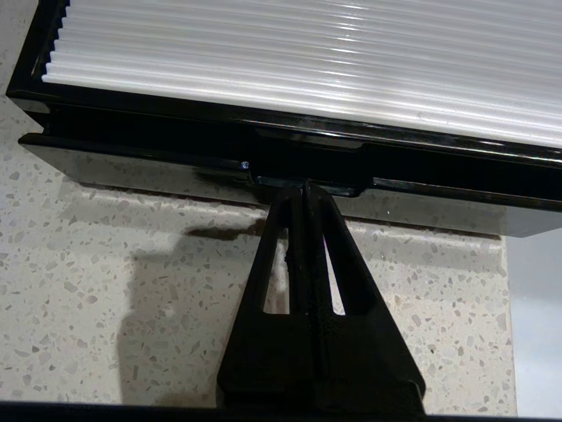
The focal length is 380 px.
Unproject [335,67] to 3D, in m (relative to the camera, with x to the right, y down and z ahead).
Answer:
(0.019, -0.051, 0.137)

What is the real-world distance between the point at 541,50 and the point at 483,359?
132 millimetres

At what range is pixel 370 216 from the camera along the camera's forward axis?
0.17 m

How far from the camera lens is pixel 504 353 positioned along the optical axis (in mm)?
177

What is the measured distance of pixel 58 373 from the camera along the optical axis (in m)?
0.16

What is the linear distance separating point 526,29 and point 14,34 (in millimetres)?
254

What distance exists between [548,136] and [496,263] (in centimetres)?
7.6

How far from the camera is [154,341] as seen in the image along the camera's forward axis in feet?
0.56

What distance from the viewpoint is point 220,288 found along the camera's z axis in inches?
6.98

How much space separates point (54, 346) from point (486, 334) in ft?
0.65

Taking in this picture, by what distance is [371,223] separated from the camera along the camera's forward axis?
189mm

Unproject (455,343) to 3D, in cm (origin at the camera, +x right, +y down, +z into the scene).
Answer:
(8.0, 6.1, 17.7)

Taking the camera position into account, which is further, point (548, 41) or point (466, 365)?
point (466, 365)

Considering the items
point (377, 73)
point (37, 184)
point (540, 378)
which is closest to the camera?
point (377, 73)

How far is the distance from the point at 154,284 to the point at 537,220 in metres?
0.16

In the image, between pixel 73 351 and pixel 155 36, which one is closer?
pixel 155 36

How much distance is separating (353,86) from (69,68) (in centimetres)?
9.9

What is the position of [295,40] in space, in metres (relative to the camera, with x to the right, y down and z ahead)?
(0.005, -0.062, 0.138)

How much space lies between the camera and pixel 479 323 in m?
0.18

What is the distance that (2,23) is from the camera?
21.2cm

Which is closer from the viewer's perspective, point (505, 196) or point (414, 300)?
point (505, 196)

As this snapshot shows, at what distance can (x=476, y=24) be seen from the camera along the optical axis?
14.5 centimetres

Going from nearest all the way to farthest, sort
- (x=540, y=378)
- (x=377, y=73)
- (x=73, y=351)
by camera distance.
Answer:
(x=377, y=73) < (x=73, y=351) < (x=540, y=378)
